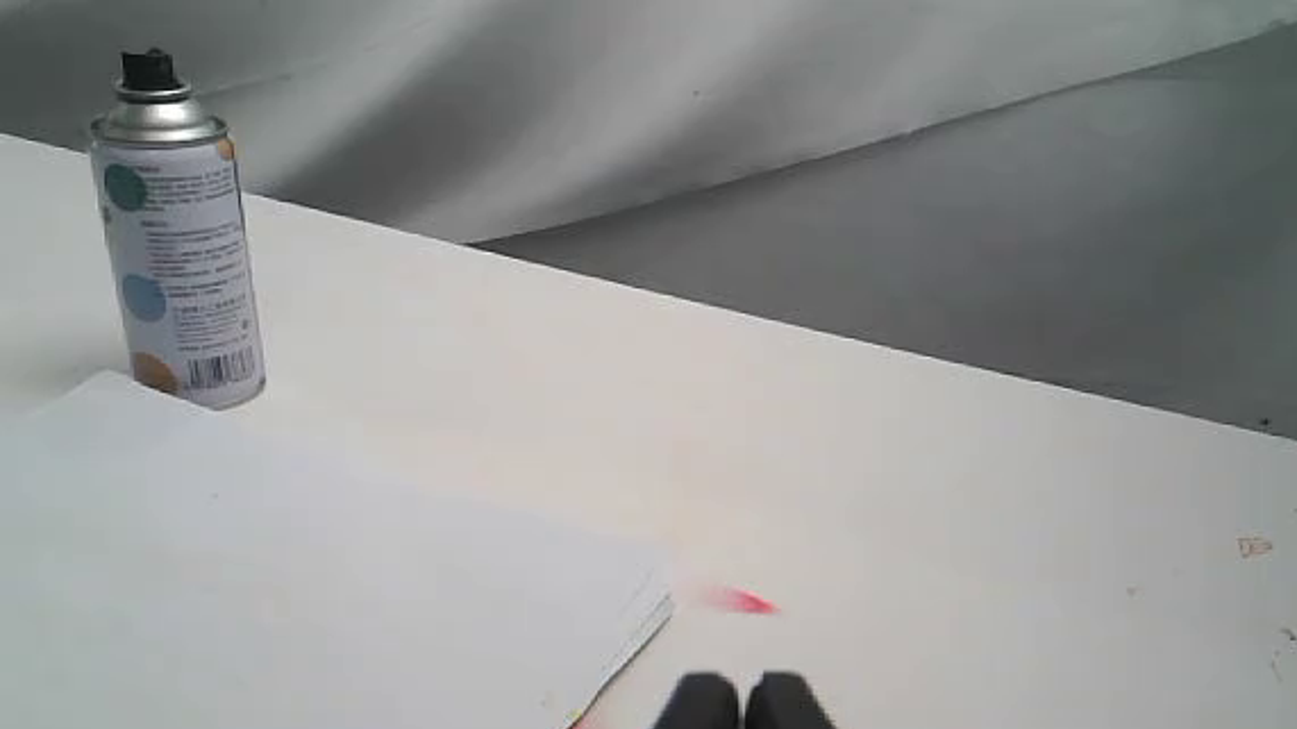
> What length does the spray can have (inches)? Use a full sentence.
The estimate for the length of the spray can is 6.7 inches.
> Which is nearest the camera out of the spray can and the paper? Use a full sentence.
Checking the spray can against the paper, the one with less depth is the paper.
